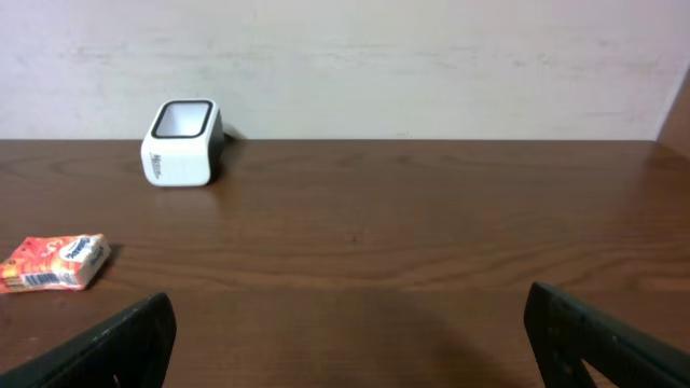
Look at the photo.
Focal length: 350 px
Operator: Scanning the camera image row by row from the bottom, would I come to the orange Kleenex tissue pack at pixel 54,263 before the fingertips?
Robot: no
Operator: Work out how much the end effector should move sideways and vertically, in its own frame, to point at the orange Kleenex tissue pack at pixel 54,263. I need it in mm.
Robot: left by 256 millimetres; down by 114 millimetres
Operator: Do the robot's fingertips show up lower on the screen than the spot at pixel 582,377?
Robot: no
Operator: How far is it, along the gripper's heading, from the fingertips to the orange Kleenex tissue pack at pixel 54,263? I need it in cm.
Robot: 17.9 centimetres
